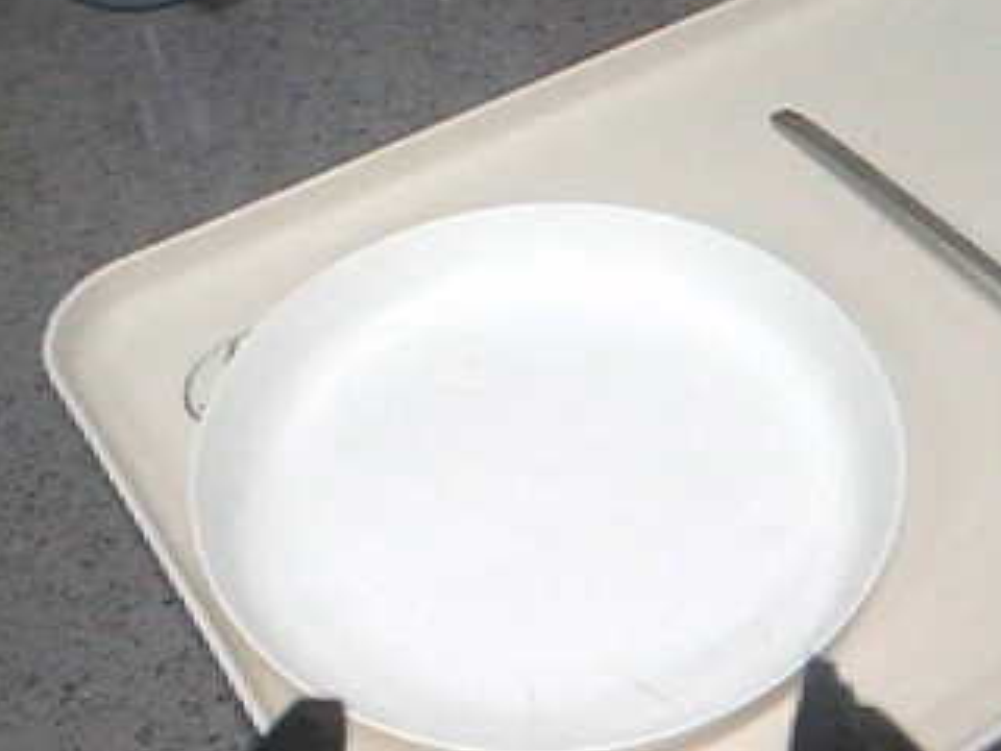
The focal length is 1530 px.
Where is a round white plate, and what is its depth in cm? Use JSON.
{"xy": [555, 464], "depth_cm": 41.2}
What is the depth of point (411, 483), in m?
0.410
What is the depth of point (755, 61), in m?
0.529
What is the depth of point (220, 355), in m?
0.447
